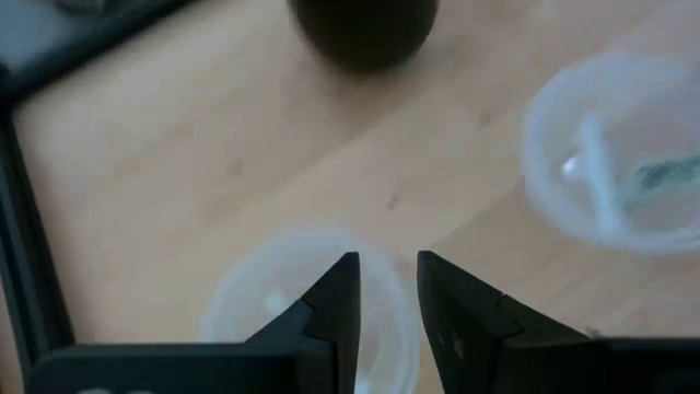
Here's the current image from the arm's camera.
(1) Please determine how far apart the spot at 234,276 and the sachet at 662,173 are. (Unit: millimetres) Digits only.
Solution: 277
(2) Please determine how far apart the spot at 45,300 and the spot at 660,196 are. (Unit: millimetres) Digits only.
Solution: 395
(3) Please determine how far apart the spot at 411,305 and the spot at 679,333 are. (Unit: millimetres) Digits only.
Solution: 143
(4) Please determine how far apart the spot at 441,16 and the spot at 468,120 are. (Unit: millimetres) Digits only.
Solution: 98
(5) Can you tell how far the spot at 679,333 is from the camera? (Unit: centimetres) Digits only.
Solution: 18.9
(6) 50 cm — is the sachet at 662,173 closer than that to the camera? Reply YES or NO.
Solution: YES
